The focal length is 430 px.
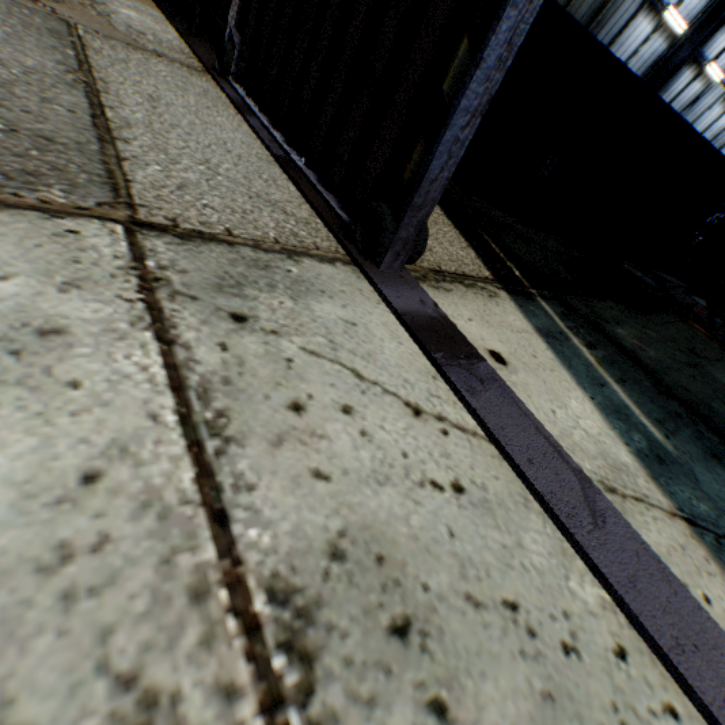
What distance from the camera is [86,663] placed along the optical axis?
3.38ft

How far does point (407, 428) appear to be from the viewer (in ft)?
6.97

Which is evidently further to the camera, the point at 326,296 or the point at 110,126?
the point at 110,126

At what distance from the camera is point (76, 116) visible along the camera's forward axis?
324 cm

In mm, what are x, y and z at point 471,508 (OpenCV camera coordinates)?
(486, 645, 1893)

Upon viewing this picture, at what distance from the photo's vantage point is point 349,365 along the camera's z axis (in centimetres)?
232

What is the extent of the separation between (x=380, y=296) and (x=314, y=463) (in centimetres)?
161

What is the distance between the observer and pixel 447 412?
7.75 feet

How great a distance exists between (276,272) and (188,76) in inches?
165

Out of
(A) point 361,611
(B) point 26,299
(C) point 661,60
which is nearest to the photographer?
(A) point 361,611

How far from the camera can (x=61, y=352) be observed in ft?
5.43

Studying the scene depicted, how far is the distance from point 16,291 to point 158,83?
3.94 m

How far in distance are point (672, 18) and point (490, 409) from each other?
65.4 ft

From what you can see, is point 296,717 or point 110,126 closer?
point 296,717

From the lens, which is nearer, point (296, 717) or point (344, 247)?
point (296, 717)

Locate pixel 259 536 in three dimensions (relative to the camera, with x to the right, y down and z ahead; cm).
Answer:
(-33, 57, 142)

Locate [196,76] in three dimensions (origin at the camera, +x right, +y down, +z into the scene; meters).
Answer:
(-2.05, -3.54, 5.52)

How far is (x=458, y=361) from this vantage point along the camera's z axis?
2729 millimetres

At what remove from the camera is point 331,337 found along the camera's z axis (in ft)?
8.03

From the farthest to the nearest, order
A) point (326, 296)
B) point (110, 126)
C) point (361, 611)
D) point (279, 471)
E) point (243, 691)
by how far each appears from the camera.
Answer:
point (110, 126)
point (326, 296)
point (279, 471)
point (361, 611)
point (243, 691)

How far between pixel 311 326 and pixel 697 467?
302cm

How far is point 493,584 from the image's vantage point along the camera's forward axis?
164cm

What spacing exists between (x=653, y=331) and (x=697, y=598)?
4.51 metres
